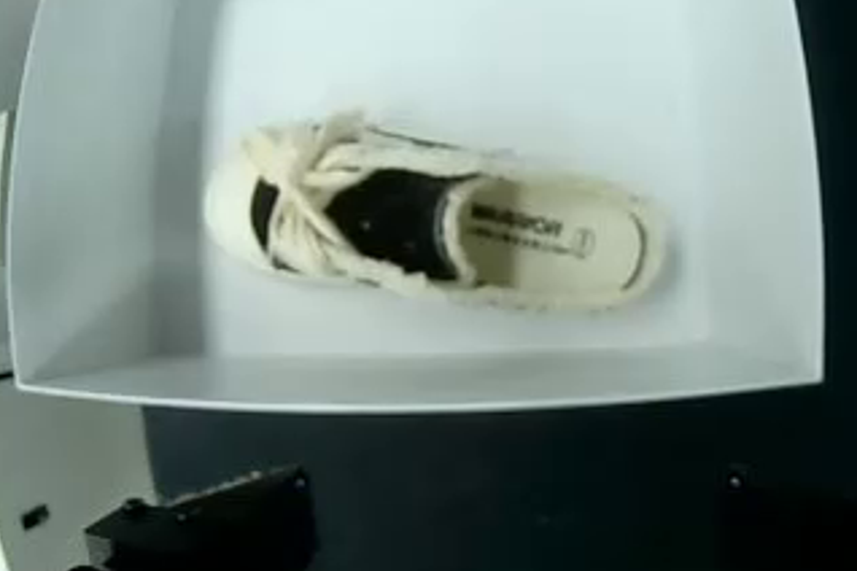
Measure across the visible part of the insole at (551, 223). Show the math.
Real size ≈ 6.0 cm
Opposite edges: (551, 184), (551, 292)
Apparent size = 292 - 184 = 108 px
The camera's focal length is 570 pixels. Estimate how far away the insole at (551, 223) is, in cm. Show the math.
Depth = focal length * real size / apparent size = 570 * 6.0 / 108 = 31.7 cm
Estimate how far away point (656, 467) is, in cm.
34.5
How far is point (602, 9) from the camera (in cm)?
33.8
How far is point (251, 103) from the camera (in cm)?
33.6
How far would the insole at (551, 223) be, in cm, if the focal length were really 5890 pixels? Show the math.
Depth = focal length * real size / apparent size = 5890 * 6.0 / 108 = 327.2 cm
